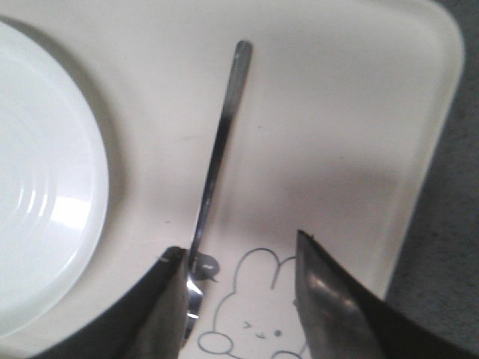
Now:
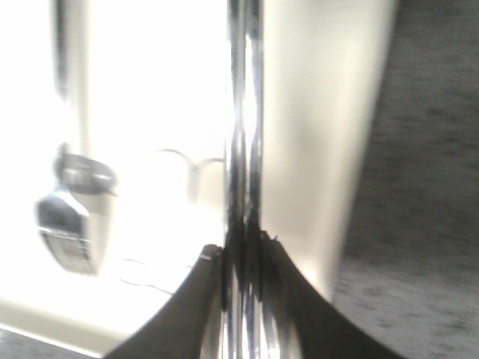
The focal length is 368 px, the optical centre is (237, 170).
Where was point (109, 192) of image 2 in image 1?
[211, 278]
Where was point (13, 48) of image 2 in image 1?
[158, 170]
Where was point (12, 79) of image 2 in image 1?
[151, 191]
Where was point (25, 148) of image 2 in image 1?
[150, 242]
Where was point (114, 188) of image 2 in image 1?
[214, 276]
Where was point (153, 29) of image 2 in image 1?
[265, 169]
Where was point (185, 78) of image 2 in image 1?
[283, 201]
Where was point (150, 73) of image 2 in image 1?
[258, 196]
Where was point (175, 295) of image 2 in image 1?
on the gripper
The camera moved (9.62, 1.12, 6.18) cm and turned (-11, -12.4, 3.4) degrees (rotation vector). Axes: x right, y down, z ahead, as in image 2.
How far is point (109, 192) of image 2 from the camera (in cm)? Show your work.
Same point in image 1: (211, 278)
Lens distortion: small
Corrected for the turn = (211, 278) rotated by (11, 12.4, -3.4) degrees = (295, 204)
Shift in x = 295 - 109 = 186 px
Pixels from centre = 295 - 237 = 58 px
Depth = (focal length × move right - pixels from centre × move ahead) / shift = (368 × 9.62 - 58 × 6.18) / 186 = (3540.16 - 358.44) / 186 = 3181.72 / 186 = 17.1 cm
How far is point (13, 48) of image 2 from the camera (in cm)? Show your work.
Same point in image 1: (158, 170)
Lens distortion: small
Corrected for the turn = (158, 170) rotated by (11, 12.4, -3.4) degrees = (236, 101)
Shift in x = 236 - 13 = 223 px
Pixels from centre = 236 - 237 = -1 px
Depth = (focal length × move right - pixels from centre × move ahead) / shift = (368 × 9.62 - (-1) × 6.18) / 223 = (3540.16 - (-6.18)) / 223 = 3546.34 / 223 = 15.9 cm
